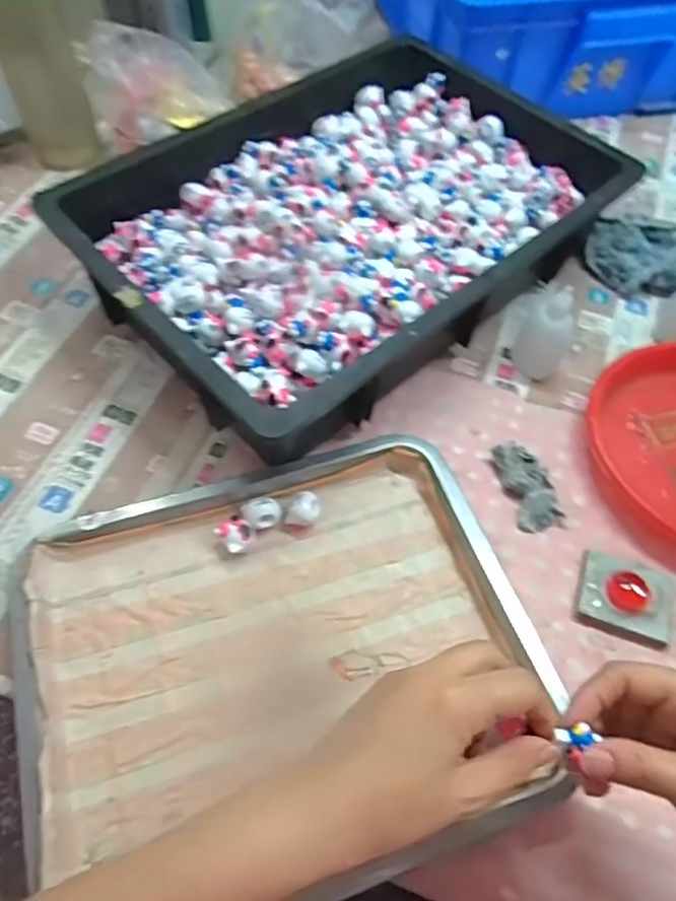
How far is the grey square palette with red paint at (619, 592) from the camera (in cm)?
43.5
